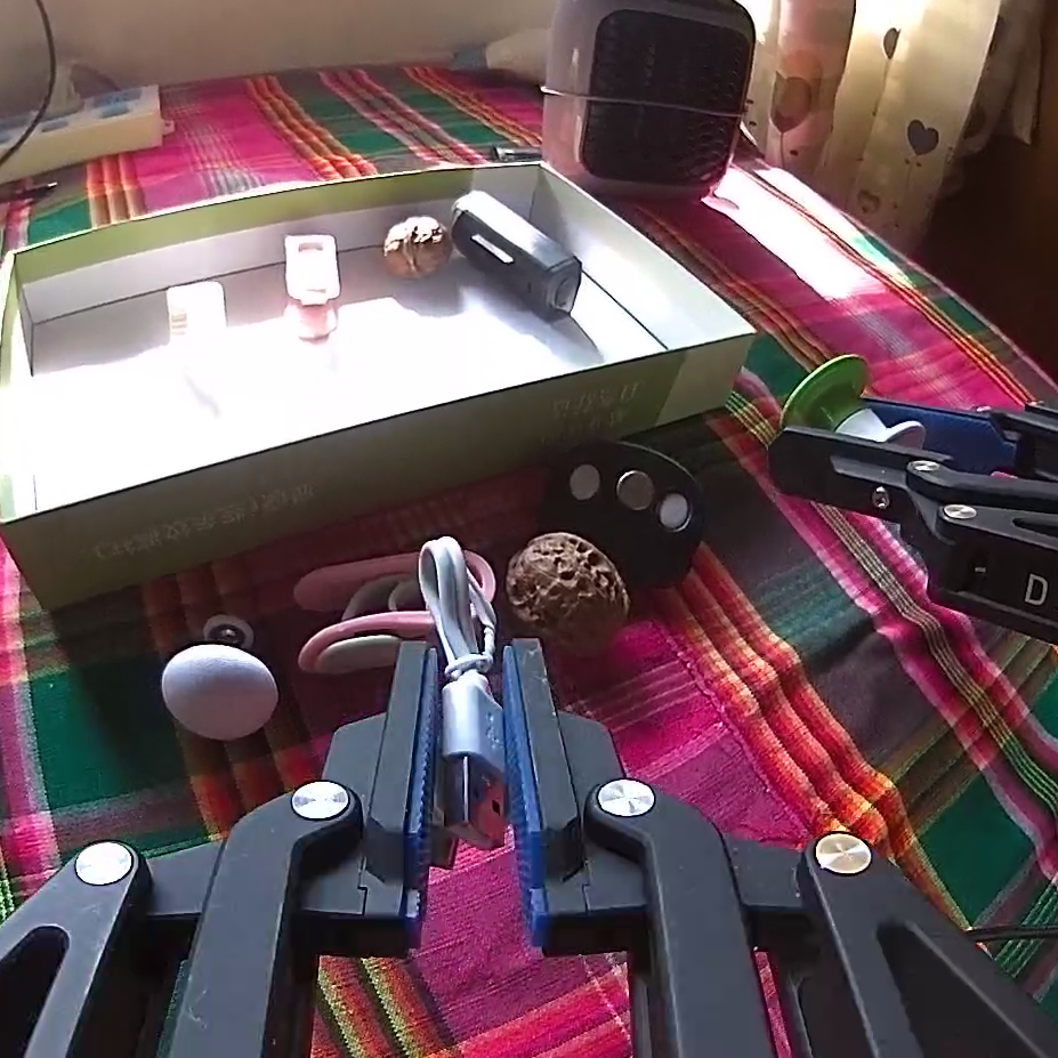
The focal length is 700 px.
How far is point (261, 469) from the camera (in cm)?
16.5
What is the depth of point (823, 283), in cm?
34.6
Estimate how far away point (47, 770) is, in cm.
13.7
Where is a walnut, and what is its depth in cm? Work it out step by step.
Location: (565, 584)
Edge pixels: (520, 551), (617, 633)
Size in pixels = sqrt((617 - 520)^2 + (633 - 551)^2) = 127 px
Actual size: about 3.1 cm
Distance = focal length * actual size / size in pixels = 700 * 3.1 / 127 = 17.1 cm
